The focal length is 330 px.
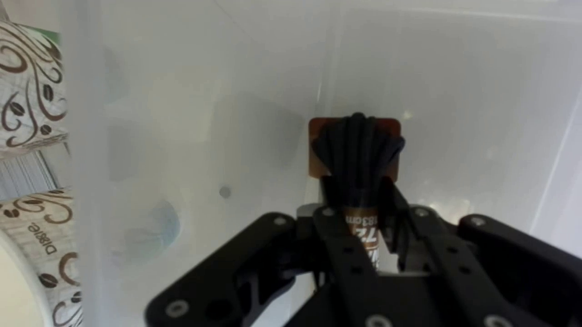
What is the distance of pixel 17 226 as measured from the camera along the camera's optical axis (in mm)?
152

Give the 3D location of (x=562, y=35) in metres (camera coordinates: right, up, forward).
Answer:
(0.120, 0.058, 0.148)

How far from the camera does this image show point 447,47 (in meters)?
0.165

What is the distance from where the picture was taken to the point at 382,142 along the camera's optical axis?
16.2 centimetres

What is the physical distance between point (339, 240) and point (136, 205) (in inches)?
6.73

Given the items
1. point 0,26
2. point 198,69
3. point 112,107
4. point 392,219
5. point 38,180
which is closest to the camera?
point 392,219

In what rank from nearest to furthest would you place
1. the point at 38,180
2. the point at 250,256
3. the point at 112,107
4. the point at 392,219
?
the point at 250,256 → the point at 392,219 → the point at 112,107 → the point at 38,180

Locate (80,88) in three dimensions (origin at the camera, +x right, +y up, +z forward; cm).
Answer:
(-16.3, 5.9, 25.6)

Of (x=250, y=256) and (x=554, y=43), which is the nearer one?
(x=250, y=256)

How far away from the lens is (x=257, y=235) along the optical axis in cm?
11.1

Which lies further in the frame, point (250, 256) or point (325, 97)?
point (325, 97)

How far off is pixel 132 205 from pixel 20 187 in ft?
0.465

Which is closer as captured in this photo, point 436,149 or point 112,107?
point 436,149

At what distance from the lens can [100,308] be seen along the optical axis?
0.298m

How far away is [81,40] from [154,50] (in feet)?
0.221

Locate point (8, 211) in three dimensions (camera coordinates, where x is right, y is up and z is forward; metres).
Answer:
(-0.135, -0.022, 0.158)

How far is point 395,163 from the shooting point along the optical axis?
0.165 meters

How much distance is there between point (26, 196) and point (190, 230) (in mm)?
106

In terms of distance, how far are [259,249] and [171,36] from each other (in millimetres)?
175

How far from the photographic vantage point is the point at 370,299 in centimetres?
7.6

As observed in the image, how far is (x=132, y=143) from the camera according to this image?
10.00 inches

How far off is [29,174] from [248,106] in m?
0.215

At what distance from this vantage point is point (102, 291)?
0.901 ft
